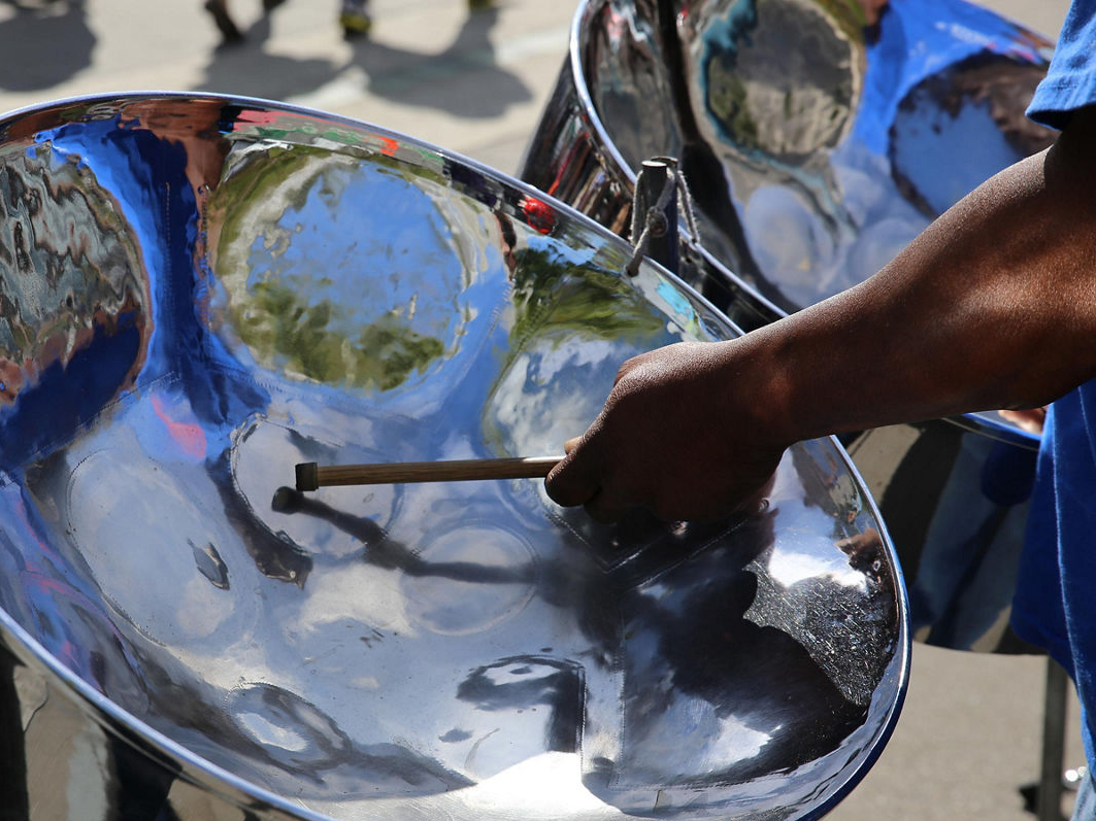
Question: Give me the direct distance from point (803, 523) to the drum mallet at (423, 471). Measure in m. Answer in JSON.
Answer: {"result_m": 0.186}

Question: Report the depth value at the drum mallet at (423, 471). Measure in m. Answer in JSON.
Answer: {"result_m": 1.031}

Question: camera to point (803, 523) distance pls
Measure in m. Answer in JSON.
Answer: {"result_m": 1.014}

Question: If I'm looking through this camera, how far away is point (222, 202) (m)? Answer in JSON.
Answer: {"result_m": 1.091}

